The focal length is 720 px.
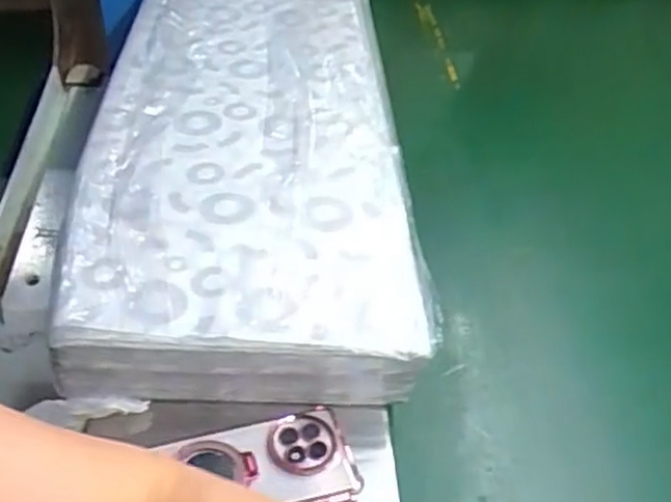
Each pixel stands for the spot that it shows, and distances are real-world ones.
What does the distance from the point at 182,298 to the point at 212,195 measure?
0.128m

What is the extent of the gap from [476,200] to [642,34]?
512 millimetres

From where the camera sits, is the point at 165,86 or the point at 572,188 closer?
the point at 165,86

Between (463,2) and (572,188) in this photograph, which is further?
(463,2)

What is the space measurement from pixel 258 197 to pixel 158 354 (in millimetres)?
191

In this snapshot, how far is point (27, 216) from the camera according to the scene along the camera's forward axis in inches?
33.58

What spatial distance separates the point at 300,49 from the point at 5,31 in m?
0.525

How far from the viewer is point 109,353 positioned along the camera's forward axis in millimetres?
527

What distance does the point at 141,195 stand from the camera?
64.3 cm

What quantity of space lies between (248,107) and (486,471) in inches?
17.25

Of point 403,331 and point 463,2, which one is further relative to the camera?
point 463,2

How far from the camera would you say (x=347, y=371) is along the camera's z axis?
1.803 feet

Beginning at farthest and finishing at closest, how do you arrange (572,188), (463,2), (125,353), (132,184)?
(463,2) → (572,188) → (132,184) → (125,353)

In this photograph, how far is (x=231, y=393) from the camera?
1.838 feet

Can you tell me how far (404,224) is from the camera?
64.8 centimetres

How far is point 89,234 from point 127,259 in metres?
0.048

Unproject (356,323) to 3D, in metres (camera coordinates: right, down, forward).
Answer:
(0.016, 0.055, 0.553)

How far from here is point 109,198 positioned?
2.087 ft

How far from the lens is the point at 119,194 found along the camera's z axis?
64.2 cm

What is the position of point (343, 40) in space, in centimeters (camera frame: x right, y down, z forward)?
(0.8, -26.1, 91.8)

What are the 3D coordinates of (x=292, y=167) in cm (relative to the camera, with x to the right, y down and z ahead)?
(-4.2, -8.0, 69.6)

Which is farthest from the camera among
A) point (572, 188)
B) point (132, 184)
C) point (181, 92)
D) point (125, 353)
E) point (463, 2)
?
point (463, 2)

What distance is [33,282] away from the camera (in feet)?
2.479
